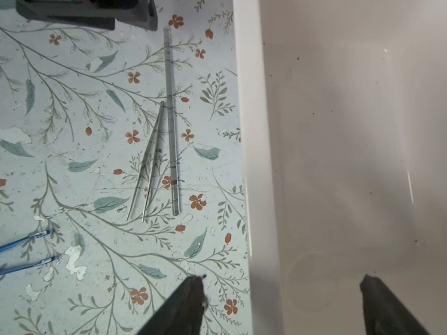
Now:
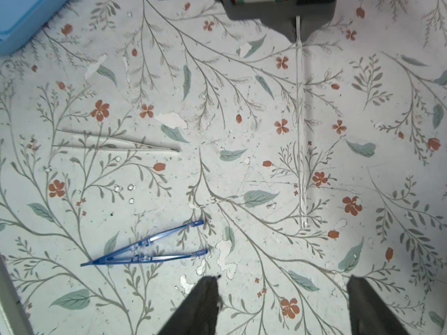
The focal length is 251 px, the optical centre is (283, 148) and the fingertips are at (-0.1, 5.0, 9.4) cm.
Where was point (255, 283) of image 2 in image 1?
[106, 280]
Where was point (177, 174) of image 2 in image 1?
[20, 188]
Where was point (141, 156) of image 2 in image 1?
out of view
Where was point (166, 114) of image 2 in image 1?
[6, 129]
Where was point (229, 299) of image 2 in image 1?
[79, 298]
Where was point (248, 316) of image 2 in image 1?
[99, 310]
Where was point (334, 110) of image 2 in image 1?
[183, 121]
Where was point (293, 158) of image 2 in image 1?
[143, 165]
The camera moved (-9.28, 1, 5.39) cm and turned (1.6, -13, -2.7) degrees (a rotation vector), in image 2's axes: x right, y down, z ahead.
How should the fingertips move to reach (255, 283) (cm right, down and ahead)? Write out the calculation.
In image 1: (106, 280)
Lens distortion: small
Without the rotation = (106, 280) rotated by (-1.6, 13, 2.7) degrees = (174, 266)
Disparity in x = 174 - 255 = -81 px
Pixels from centre = 174 - 283 = -109 px
Depth = (focal length * move right - pixels from centre * move ahead) / disparity = (251 * (-9.28) - (-109) * 5.39) / (-81) = (-2329.28 - (-587.51)) / (-81) = -1741.77 / (-81) = 21.5 cm
Right of the camera: about -2.4 cm
Down from the camera: about 10.9 cm
From the fingertips = (right, down, depth) - fingertips = (-2.4, 10.9, 21.5) - (-0.1, 5.0, 9.4) = (-2.3, 5.9, 12.1) cm
If I closed now, would that point be between the fingertips? no
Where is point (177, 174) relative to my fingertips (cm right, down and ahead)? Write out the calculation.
In image 1: (20, 188)
Lens distortion: small
Without the rotation = (20, 188) rotated by (-1.6, 13, 2.7) degrees = (116, 178)
Disparity in x = 116 - 177 = -61 px
Pixels from centre = 116 - 283 = -167 px
Depth = (focal length * move right - pixels from centre * move ahead) / disparity = (251 * (-9.28) - (-167) * 5.39) / (-61) = (-2329.28 - (-900.13)) / (-61) = -1429.15 / (-61) = 23.4 cm
Right of the camera = (x - centre x) * depth / focal length = (177 - 283) * 23.4 / 251 = -9.9 cm
Down from the camera = (y - centre y) * depth / focal length = (174 - 148) * 23.4 / 251 = 2.4 cm
From the fingertips = (right, down, depth) - fingertips = (-9.9, 2.4, 23.4) - (-0.1, 5.0, 9.4) = (-9.8, -2.6, 14.0) cm
If I closed now, would that point be between the fingertips? no
